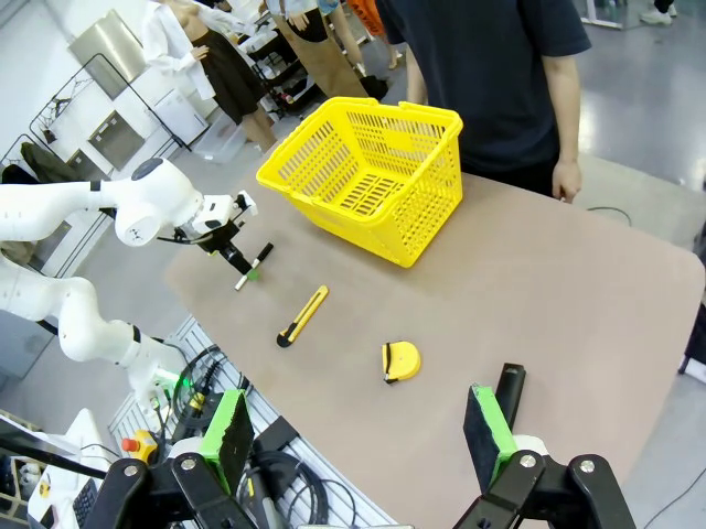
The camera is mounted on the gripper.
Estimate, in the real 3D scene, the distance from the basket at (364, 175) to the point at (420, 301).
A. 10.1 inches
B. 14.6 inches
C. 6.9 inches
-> B. 14.6 inches
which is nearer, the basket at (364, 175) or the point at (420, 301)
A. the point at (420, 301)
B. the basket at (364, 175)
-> A. the point at (420, 301)
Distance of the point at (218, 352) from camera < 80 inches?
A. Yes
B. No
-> A. Yes
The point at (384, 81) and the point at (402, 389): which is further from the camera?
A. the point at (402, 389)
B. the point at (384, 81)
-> B. the point at (384, 81)
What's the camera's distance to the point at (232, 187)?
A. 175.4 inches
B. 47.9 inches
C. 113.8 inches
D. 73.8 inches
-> C. 113.8 inches
